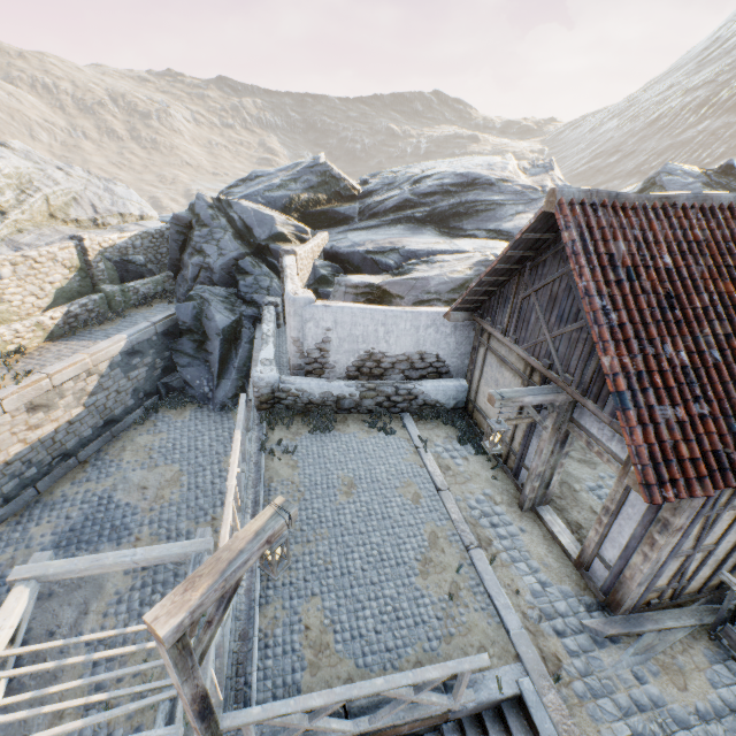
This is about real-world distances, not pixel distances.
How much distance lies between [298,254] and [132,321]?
7715 mm

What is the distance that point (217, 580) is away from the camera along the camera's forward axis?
3188 millimetres

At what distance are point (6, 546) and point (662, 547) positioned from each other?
15.0 metres

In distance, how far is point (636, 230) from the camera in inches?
214

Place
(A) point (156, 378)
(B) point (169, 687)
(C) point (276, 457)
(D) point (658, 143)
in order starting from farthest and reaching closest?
(D) point (658, 143) > (A) point (156, 378) > (C) point (276, 457) > (B) point (169, 687)

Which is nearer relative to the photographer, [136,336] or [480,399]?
[480,399]

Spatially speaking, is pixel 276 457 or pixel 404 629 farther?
pixel 276 457

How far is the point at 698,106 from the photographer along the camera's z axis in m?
72.5

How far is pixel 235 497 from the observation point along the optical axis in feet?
22.8

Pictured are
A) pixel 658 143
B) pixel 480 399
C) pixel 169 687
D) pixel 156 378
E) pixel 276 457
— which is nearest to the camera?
pixel 169 687

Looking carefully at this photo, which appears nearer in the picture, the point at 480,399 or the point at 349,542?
the point at 349,542

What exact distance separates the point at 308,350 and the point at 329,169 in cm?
1756

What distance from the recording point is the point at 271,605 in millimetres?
5871

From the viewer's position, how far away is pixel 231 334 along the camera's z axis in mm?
16000

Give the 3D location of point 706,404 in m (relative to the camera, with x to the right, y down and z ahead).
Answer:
(4.41, 0.47, 4.79)

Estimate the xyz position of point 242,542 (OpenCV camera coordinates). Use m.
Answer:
(-1.20, 1.66, 3.52)

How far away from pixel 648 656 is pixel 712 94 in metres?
108

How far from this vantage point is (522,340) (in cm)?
741

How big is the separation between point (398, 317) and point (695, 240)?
592cm

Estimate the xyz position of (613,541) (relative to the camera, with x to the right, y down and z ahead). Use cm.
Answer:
(392, 277, 588)

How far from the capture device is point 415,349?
10203 mm

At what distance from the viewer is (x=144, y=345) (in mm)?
15062

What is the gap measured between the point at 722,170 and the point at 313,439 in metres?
26.2
